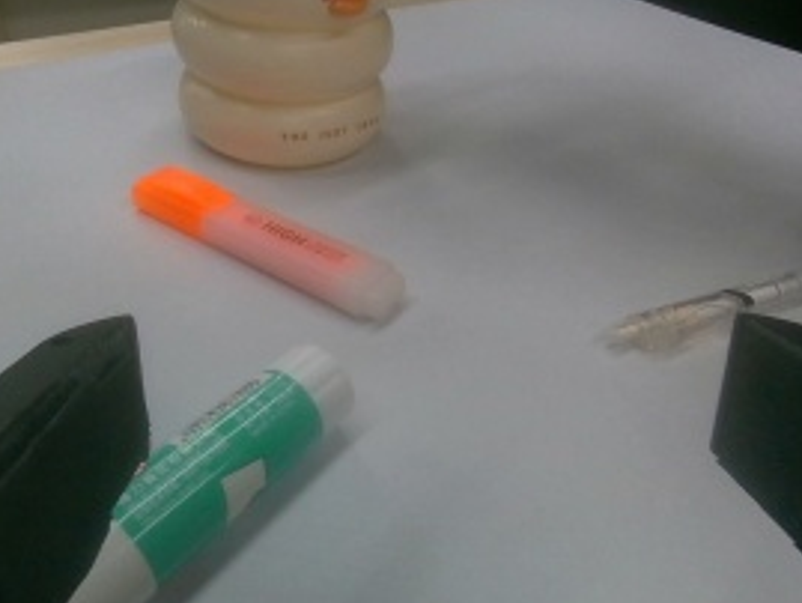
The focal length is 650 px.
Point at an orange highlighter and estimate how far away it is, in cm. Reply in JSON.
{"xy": [341, 276], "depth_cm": 23.0}
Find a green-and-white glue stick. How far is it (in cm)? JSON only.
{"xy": [201, 479], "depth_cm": 15.1}
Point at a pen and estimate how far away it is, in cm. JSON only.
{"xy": [654, 332], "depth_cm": 23.6}
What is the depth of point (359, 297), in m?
0.227
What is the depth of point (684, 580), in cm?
16.7
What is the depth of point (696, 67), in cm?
47.7
